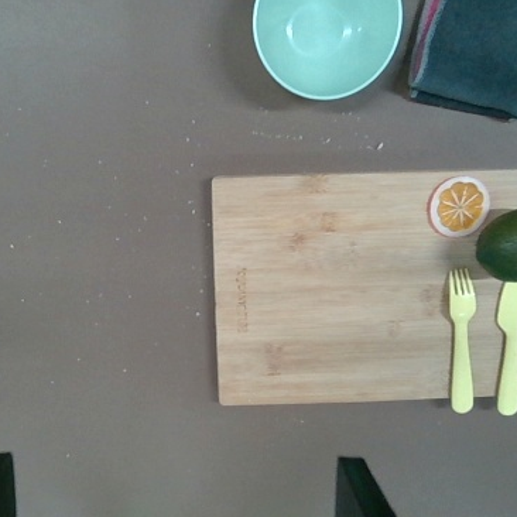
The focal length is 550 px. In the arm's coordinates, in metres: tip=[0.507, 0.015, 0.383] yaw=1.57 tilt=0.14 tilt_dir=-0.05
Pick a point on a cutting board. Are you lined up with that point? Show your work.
Cutting board: pixel (331, 262)
Spot straight below the gripper: (203, 231)
Offset right in the picture ≈ 0.122 m
Offset up in the picture ≈ -0.029 m
Picture right, in the arm's axes = (cos(yaw), sin(yaw)) = (cos(1.57), sin(1.57)) = (0.001, 1.000)
Picture up, in the arm's axes = (-sin(yaw), cos(yaw)) = (-1.000, 0.001)
Move = offset right · picture right + offset up · picture up = 0.122 · (0.001, 1.000) + (-0.029) · (-1.000, 0.001) = (0.029, 0.122) m
Goal = tip + move = (0.507, 0.015) + (0.029, 0.122) = (0.536, 0.137) m
Length of the move = √(0.029² + 0.122²) = 0.125 m
Lined up (within 0.02 m)? 0.125 ≥ 0.02, so no
